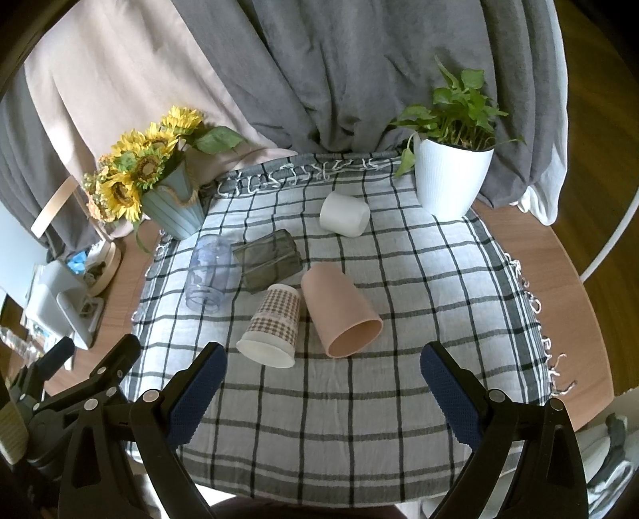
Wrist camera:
### If I'm looking through this camera, how far away is the small white cup at pixel [344, 214] (millimeters)?
372

### i need the depth for pixel [201, 174]
(in millimeters)
497

### Can you tell how far the plain pink cup at pixel [340, 309] is from the camera (millimeters)?
265

### What's nearer the camera in this picture, the checked cloth at pixel [359, 391] or pixel [417, 156]?
checked cloth at pixel [359, 391]

### In terms of depth, which comes first from the camera: the white planter at pixel [451, 179] or the paper cup at pixel [274, 325]?
paper cup

### depth from camera for pixel [327, 383]
(in millimeters)
280

### Work out whether pixel [495, 232] or pixel [298, 137] is the more distant one.
pixel [298, 137]

### From where this photo was taken, how far away is pixel [469, 160] (millimeters)?
285

